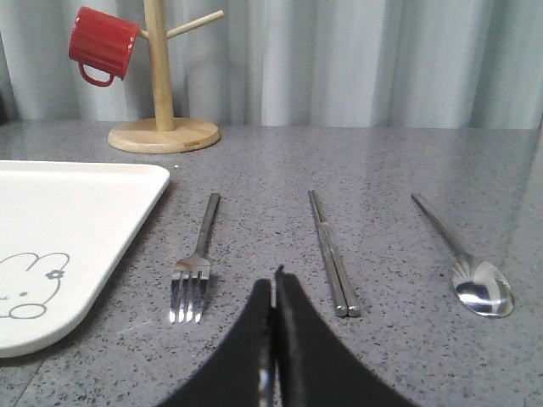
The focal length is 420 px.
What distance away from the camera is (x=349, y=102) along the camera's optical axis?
2.153 feet

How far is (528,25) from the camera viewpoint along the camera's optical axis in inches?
23.98

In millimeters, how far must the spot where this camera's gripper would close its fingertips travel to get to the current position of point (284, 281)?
12

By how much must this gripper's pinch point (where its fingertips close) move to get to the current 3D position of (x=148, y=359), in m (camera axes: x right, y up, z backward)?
(-0.065, -0.054, -0.101)

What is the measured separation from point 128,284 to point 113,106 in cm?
46.6

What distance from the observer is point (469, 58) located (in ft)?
2.059

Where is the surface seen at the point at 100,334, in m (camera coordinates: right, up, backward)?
(-0.093, -0.078, -0.234)

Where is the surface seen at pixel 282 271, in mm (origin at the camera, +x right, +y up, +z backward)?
(10, -55, -293)

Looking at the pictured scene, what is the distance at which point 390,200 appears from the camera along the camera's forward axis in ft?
1.337

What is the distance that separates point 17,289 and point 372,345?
0.219m

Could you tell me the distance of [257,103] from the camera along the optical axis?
66.3cm

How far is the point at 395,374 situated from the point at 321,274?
0.090 metres

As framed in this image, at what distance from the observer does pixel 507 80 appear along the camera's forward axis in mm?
644

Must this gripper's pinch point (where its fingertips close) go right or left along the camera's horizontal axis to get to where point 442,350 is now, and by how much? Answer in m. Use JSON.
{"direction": "right", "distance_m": 0.091}

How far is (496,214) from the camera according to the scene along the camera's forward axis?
385 mm

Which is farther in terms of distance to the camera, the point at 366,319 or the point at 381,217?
the point at 381,217

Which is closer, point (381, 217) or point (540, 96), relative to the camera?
point (381, 217)

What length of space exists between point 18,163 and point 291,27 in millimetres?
398

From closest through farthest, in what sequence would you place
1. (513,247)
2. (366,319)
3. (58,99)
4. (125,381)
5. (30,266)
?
(125,381), (366,319), (30,266), (513,247), (58,99)

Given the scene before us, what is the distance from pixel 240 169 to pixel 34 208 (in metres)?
0.210

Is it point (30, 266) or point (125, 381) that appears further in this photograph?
point (30, 266)

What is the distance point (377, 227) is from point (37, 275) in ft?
0.847

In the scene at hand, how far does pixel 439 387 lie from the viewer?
0.674 ft

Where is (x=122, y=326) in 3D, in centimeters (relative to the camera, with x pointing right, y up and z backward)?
(-8.3, -7.6, -24.0)

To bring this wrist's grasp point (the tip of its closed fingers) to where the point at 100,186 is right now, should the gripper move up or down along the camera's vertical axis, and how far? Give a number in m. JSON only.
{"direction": "up", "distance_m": 0.039}

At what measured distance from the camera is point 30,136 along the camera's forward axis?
0.580m

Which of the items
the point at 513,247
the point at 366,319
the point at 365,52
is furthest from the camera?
the point at 365,52
